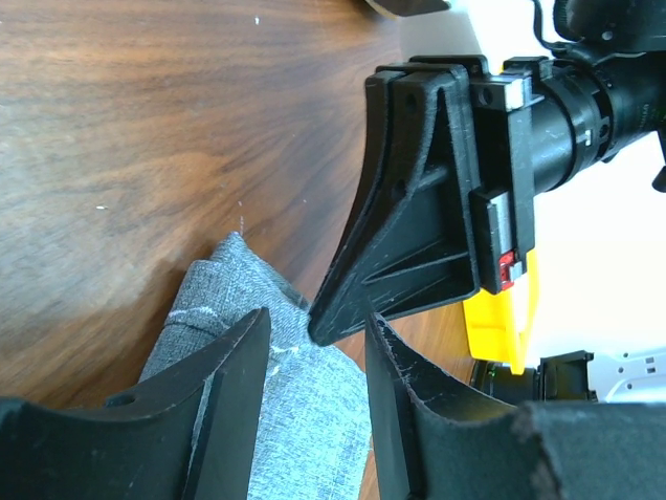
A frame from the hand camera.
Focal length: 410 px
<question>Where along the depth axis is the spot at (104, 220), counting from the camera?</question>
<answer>5.6 inches</answer>
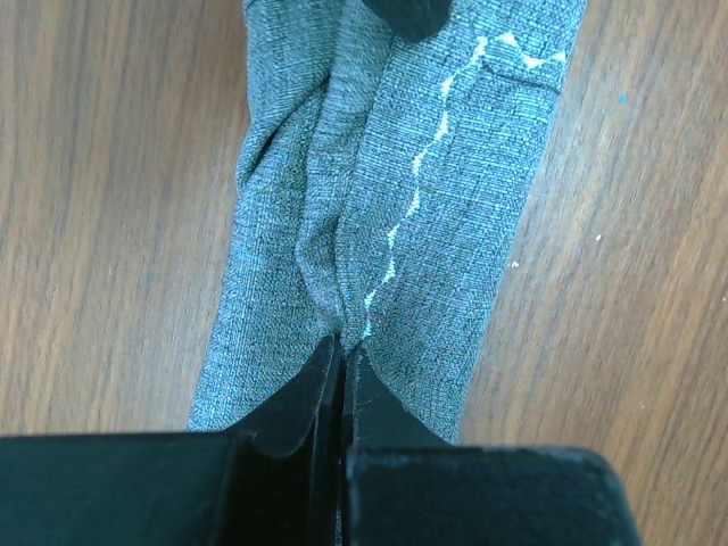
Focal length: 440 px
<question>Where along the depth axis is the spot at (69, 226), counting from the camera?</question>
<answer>6.1 inches</answer>
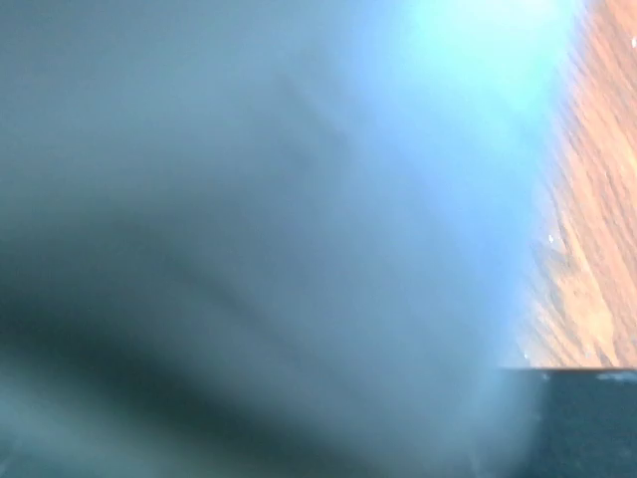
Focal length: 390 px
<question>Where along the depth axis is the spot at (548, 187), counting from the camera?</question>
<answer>6.9 inches</answer>
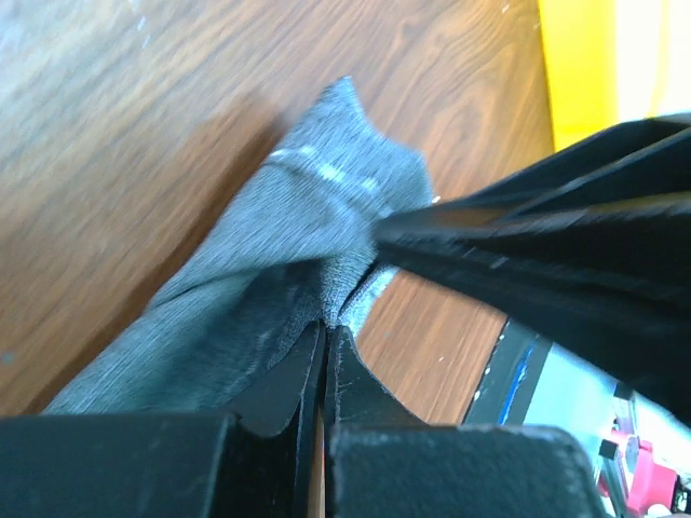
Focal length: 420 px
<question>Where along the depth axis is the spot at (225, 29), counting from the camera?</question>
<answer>6.0 inches</answer>
